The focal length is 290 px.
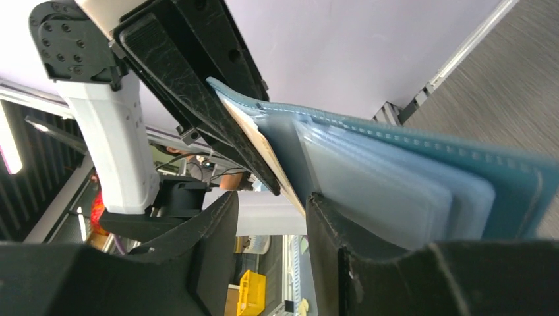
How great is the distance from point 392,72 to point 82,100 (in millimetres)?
552

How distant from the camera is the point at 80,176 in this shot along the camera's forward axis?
3971mm

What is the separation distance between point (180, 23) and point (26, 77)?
67.4 cm

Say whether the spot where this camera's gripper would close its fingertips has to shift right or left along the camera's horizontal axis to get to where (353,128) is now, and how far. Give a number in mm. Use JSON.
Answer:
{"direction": "right", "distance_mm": 30}

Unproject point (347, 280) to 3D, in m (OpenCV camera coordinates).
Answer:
(0.016, 0.026, 0.062)

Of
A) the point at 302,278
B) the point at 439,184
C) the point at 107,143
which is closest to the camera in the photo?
the point at 439,184

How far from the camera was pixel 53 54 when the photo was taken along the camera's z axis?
232mm

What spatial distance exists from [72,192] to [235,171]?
13.281ft

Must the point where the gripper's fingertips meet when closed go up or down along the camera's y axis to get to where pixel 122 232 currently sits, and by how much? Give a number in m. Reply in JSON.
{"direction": "down", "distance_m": 0.074}

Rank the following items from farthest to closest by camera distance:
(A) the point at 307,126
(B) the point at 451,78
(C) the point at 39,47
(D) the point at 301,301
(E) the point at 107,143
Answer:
(D) the point at 301,301 > (B) the point at 451,78 > (E) the point at 107,143 > (C) the point at 39,47 > (A) the point at 307,126

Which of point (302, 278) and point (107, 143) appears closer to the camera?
point (107, 143)

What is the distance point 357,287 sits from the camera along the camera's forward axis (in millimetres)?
57

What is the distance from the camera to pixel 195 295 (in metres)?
0.07

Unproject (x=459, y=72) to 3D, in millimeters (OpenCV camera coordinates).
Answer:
(303, -147, 465)

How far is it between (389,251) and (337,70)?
1.870ft

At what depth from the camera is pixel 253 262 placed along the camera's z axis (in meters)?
3.86

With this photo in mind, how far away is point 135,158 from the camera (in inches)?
12.85

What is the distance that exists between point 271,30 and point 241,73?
1.371ft

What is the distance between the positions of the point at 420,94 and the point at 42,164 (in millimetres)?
3998

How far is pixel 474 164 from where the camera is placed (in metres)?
0.08

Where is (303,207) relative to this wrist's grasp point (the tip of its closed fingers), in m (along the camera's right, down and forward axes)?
(0.018, 0.007, 0.007)

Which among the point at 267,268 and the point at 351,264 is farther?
the point at 267,268

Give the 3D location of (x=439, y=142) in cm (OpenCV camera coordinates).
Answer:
(4.8, -0.6, 8.3)

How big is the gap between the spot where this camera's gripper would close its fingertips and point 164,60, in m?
0.09

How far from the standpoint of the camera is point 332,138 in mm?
103

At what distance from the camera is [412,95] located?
627 mm

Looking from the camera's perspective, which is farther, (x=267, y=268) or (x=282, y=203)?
(x=267, y=268)
